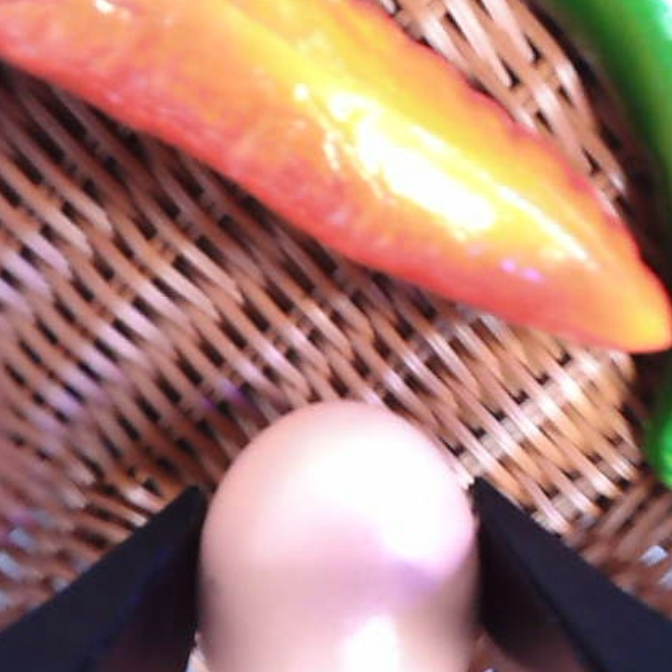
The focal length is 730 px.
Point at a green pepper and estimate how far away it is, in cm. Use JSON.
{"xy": [671, 18], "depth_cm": 9.9}
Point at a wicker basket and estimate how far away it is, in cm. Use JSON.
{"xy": [64, 319], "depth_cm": 13.2}
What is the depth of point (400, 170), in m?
0.10
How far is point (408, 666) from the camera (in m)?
0.10
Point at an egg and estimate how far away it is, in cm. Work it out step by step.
Pixel: (339, 566)
Edges: (201, 557), (477, 557)
Apparent size = 477 - 201 = 276 px
Physical size ~ 3.9 cm
Distance from the camera = focal length * physical size / apparent size = 730 * 3.9 / 276 = 10.3 cm
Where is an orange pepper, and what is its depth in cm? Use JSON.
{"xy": [225, 50], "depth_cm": 9.2}
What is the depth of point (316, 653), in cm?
9.2
